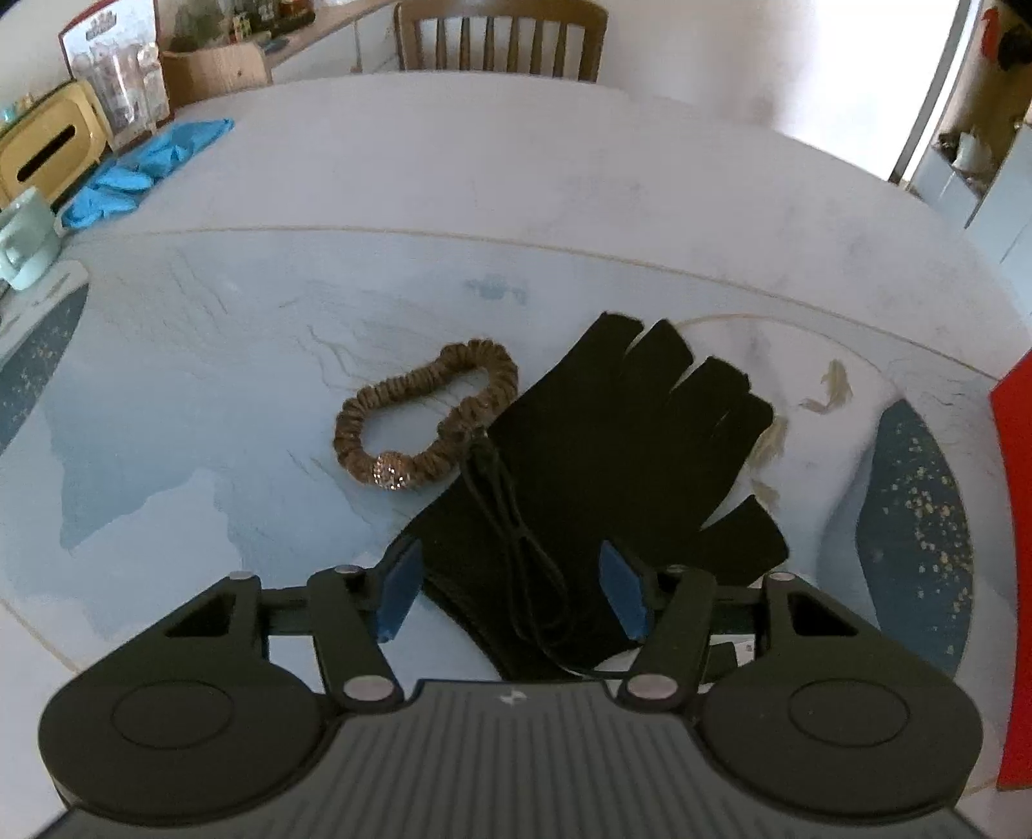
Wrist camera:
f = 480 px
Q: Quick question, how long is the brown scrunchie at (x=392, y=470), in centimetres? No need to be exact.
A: Roughly 8 centimetres
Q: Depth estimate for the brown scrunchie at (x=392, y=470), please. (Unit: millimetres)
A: Roughly 179 millimetres
